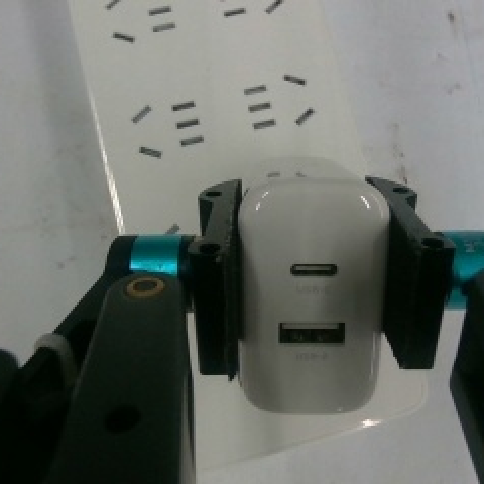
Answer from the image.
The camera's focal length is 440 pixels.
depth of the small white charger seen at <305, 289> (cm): 9.5
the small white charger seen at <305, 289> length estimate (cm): 5.4
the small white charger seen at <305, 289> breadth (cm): 3.0
